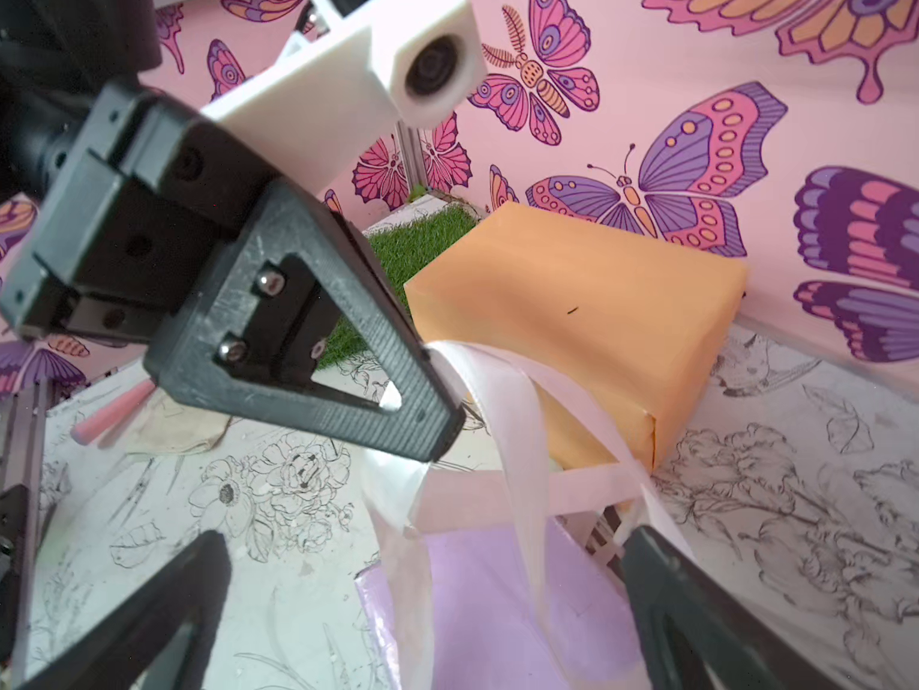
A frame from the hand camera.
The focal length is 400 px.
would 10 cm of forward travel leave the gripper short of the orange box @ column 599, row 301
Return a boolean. true
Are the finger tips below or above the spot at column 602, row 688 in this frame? above
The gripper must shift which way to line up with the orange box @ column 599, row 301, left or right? right
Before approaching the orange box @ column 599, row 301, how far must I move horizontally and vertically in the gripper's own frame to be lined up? 13.6 cm right, 4.0 cm down
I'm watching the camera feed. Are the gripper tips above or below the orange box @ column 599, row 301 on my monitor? below
